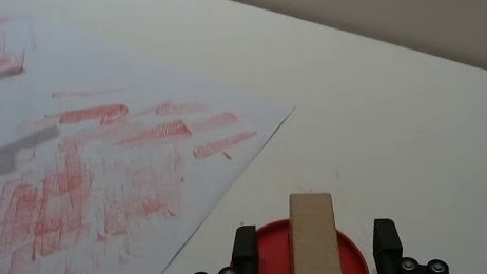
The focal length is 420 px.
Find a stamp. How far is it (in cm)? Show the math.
Position in the image: (317, 258)
Opposite edges: (292, 259), (338, 256)
Size in the image = √((338 − 292)² + (259 − 256)²) = 46 px
True size ≈ 1.7 cm
Depth = focal length × true size ÷ size in the image = 420 × 1.7 ÷ 46 = 15.5 cm
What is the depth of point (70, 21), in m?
0.368
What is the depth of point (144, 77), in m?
0.314
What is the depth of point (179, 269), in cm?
20.1
